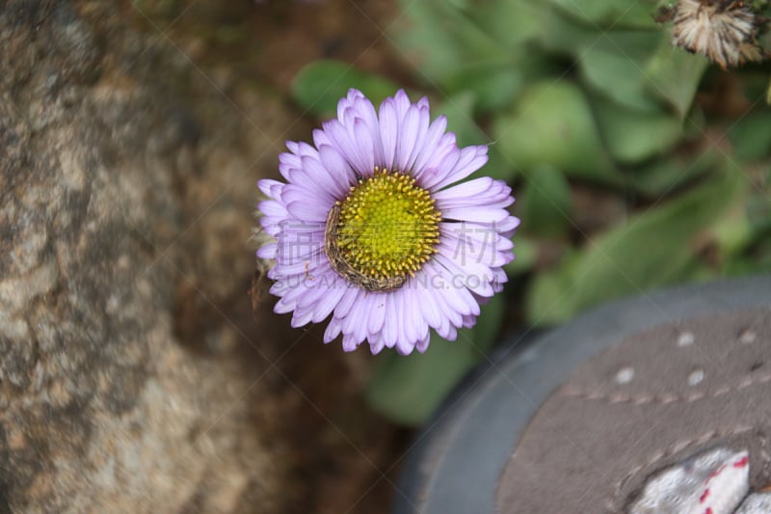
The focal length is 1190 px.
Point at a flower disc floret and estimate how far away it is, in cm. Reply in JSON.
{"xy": [383, 230], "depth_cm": 17.3}
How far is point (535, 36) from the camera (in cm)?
20.5
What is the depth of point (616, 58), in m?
0.195
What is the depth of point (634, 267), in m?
0.200
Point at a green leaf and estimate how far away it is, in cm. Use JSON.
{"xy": [637, 254], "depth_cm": 19.9}
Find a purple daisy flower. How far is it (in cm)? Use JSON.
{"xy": [385, 228], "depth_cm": 17.3}
